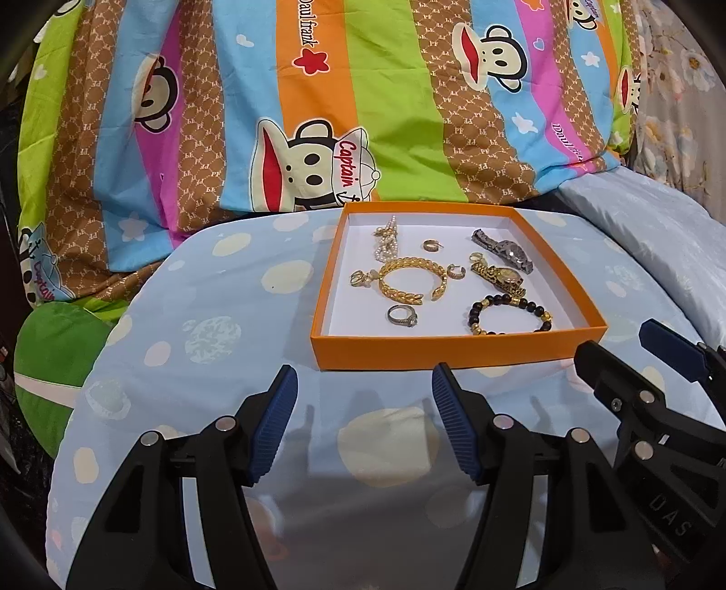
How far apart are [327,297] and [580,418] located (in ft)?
0.655

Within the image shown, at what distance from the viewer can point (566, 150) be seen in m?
0.430

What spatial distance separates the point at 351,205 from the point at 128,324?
289 mm

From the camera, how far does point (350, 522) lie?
10.4 cm

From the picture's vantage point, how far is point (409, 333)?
0.646 ft

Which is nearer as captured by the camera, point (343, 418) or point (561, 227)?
point (343, 418)

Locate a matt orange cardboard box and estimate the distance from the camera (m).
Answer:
(458, 352), 0.159 m

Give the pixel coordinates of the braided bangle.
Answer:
(413, 282)

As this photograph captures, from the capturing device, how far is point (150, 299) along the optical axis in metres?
0.248

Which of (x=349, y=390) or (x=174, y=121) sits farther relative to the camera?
(x=174, y=121)

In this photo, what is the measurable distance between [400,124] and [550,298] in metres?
0.370

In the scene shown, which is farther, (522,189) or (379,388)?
(522,189)

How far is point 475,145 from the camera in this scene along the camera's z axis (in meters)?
0.432

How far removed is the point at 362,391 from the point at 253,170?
40.6cm

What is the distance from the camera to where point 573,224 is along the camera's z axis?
0.335m

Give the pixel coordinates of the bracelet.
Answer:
[510, 316]

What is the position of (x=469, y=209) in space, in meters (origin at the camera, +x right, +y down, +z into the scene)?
(0.129, -0.103, 0.309)

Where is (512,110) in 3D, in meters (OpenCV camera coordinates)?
(0.317, -0.392, 0.435)

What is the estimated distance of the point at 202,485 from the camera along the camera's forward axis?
48mm

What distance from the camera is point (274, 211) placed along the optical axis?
427 mm
